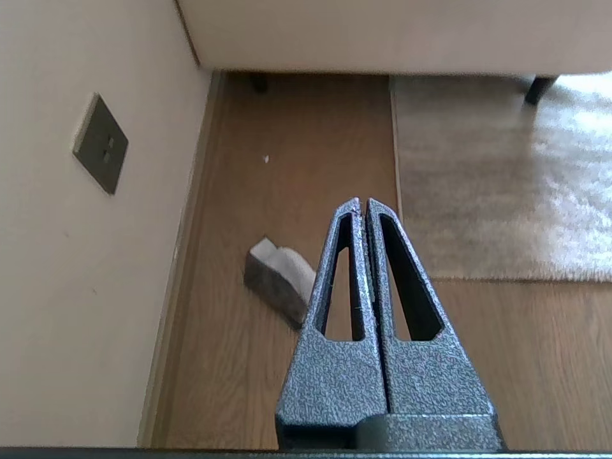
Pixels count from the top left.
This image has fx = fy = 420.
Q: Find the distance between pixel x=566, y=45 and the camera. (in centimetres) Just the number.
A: 74.6
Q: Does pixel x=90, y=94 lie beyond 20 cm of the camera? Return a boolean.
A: True
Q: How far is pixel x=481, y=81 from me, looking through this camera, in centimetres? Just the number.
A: 99.2
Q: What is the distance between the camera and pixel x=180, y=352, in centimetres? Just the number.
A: 71.6
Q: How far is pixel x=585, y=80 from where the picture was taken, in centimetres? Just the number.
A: 98.6
